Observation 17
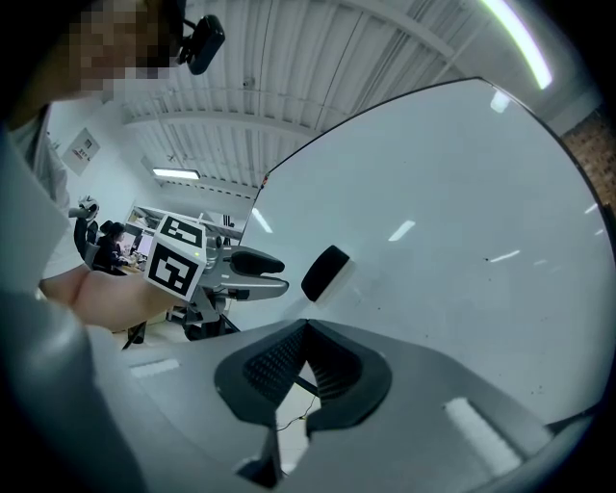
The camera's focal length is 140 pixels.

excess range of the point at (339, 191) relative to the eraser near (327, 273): 10 centimetres
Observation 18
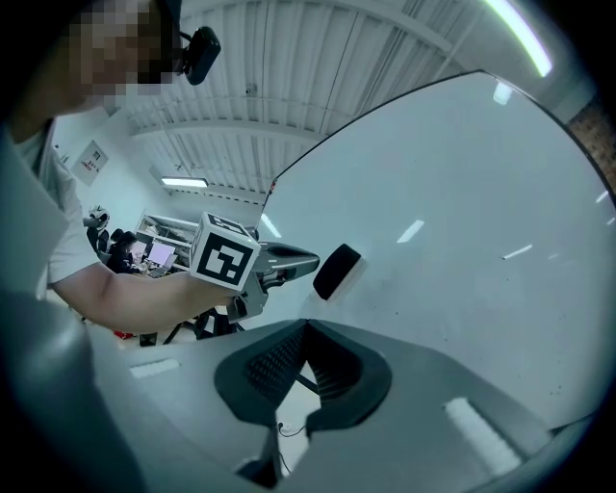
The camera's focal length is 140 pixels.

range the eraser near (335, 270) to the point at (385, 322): 13 centimetres
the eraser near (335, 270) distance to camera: 28 centimetres
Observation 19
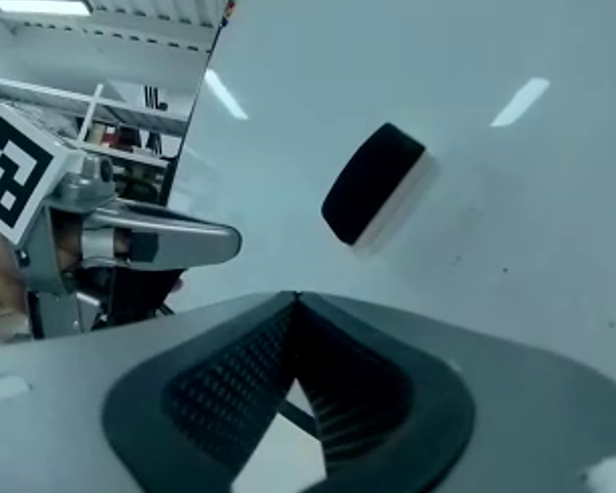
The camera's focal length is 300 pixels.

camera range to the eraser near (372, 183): 27 centimetres
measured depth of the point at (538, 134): 19 centimetres
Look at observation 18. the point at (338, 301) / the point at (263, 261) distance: 18 centimetres
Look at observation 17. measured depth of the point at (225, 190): 290 centimetres
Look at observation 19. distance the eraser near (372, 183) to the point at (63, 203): 24 centimetres
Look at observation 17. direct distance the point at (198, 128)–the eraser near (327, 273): 285 centimetres
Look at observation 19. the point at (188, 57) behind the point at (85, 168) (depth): 261 centimetres
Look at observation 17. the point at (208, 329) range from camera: 102 centimetres
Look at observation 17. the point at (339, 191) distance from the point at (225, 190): 337 centimetres
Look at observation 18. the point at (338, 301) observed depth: 28 centimetres
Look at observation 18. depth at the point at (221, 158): 212 centimetres
